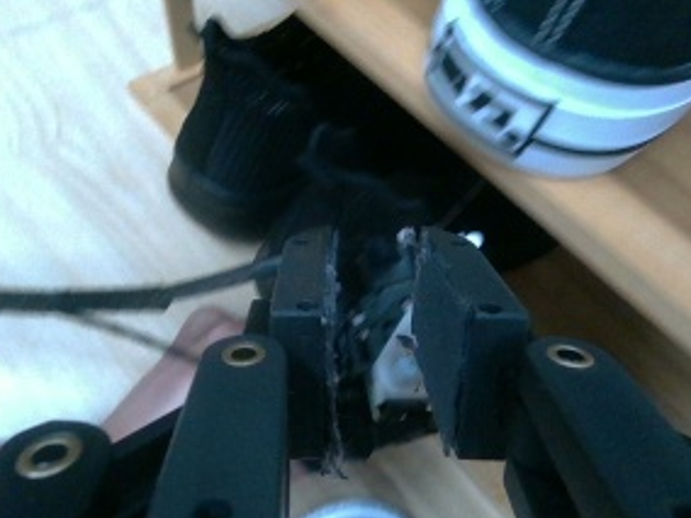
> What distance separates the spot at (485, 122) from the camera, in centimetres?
13.1
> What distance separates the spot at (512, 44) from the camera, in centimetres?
11.6
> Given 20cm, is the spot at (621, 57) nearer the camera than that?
Yes
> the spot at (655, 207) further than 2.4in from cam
Yes
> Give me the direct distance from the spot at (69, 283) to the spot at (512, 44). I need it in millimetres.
282
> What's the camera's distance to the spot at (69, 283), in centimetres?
30.5
